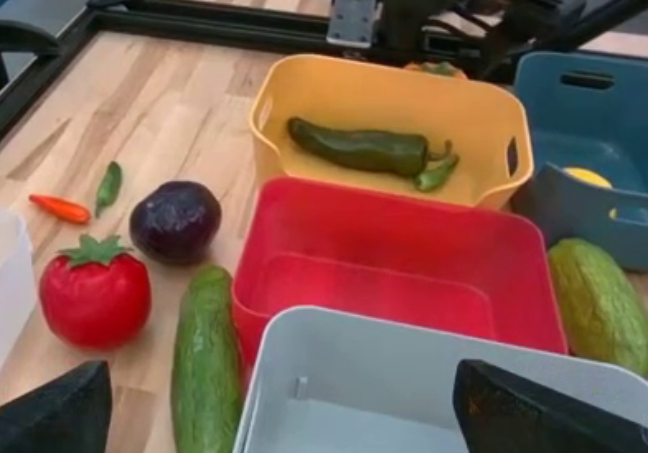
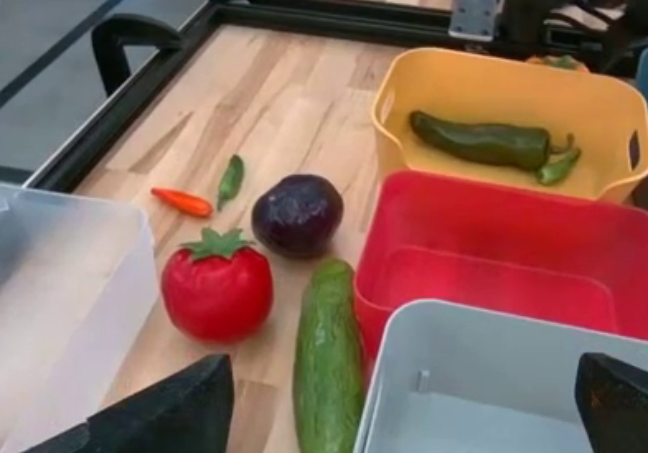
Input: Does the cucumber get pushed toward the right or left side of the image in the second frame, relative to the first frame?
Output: right
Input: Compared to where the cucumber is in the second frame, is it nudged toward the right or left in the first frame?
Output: left
